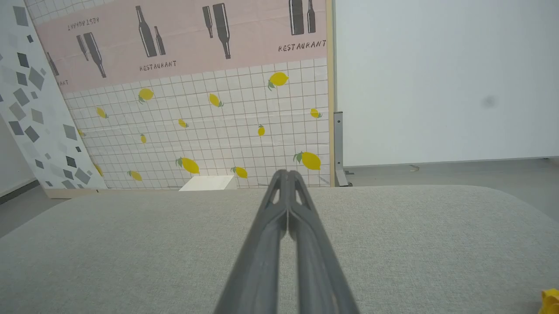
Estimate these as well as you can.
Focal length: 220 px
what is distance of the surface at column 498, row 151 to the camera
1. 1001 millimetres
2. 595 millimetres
1. 1001 millimetres
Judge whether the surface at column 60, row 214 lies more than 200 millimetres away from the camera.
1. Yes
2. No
1. Yes
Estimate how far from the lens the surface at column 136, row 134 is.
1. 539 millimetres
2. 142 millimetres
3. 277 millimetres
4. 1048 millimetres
4. 1048 millimetres
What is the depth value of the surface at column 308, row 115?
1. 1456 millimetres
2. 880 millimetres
2. 880 millimetres
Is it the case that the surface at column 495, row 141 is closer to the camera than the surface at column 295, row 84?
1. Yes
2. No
2. No
